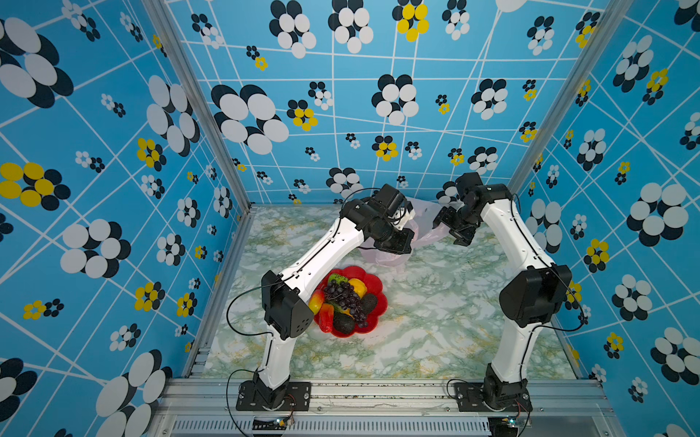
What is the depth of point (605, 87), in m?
0.75
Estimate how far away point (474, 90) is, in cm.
88.1
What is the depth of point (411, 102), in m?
0.91
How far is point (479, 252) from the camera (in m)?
1.07
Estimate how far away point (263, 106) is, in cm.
91.4
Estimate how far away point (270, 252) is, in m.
1.07
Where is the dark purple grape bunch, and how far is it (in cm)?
(342, 292), 84.8 cm
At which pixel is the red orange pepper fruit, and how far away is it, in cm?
(326, 311), 84.2 cm
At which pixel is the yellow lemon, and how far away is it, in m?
(360, 288), 0.898 m
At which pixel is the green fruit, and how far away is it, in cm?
(339, 278), 91.5 cm
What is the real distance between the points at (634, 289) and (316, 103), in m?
1.05
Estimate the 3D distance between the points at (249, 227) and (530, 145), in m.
1.17
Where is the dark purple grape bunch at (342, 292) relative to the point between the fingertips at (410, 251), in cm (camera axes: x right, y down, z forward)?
-20.0, 13.8, 7.2
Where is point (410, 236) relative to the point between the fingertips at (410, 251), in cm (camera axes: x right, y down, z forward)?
-1.6, -4.5, -8.9
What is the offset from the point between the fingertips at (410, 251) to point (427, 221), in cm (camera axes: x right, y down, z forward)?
5.7, -8.6, 3.4
